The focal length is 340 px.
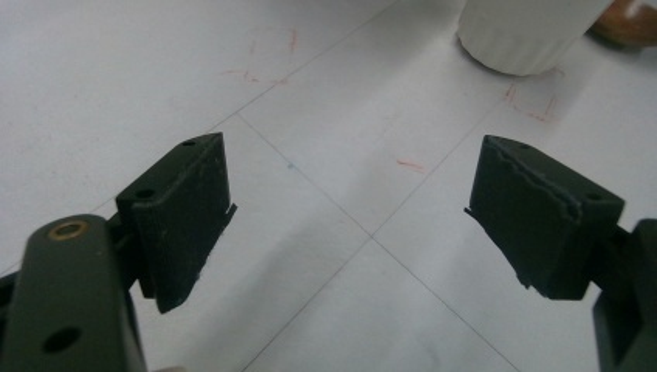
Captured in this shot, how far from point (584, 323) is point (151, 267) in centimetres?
15.9

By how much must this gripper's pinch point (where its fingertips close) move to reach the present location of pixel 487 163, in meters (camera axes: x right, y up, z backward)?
(0.041, 0.002, 0.012)

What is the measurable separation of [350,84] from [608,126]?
142 mm

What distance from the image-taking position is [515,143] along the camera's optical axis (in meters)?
0.093

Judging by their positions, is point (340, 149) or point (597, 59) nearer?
point (340, 149)

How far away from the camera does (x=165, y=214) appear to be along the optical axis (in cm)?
6.9

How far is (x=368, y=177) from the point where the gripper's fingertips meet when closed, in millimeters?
54

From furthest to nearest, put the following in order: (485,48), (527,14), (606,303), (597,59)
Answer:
1. (597,59)
2. (485,48)
3. (527,14)
4. (606,303)

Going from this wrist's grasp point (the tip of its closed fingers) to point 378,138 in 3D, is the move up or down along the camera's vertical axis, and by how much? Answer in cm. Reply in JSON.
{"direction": "up", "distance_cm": 1.9}

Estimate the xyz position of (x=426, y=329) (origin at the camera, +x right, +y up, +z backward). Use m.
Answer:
(0.038, -0.056, -0.130)

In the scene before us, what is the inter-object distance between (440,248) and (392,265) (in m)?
0.023

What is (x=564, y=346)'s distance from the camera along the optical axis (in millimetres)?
130

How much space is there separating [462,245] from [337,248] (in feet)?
0.181

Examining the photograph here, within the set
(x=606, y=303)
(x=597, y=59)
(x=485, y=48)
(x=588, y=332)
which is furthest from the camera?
(x=597, y=59)

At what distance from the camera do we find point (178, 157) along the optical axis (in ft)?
0.278

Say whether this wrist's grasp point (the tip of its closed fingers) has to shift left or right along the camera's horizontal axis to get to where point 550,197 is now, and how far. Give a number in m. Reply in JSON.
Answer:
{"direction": "right", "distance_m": 0.044}

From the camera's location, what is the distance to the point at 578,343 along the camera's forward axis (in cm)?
13.1

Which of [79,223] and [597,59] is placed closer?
[79,223]

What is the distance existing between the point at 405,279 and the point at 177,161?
0.099 m

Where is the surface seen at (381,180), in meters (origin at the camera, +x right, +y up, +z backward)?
(0.025, 0.003, -0.159)

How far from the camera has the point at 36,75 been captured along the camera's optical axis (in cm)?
17.6

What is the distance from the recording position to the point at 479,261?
144mm

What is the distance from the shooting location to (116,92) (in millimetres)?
174

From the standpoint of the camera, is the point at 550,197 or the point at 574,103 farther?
the point at 574,103

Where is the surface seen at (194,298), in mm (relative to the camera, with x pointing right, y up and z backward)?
(-52, -44, -130)

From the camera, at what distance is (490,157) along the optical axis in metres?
0.094

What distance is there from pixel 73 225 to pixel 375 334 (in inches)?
4.11
